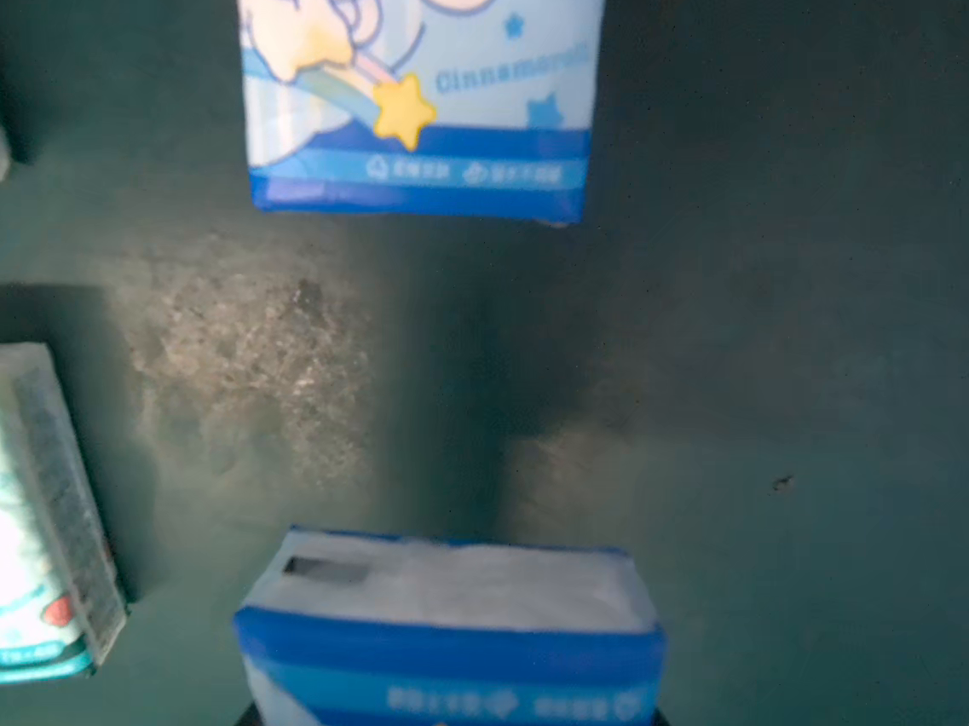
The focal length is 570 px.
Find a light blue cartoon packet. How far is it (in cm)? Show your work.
Position in the image: (421, 27)
Edges: (244, 69), (595, 69)
Size in the image = 595 - 244 = 351 px
Real size ~ 5.0 cm
Distance from the camera = focal length * real size / size in the image = 570 * 5.0 / 351 = 8.1 cm
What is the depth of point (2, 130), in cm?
10.6
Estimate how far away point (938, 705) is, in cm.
16.9
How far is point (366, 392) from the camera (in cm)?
13.1
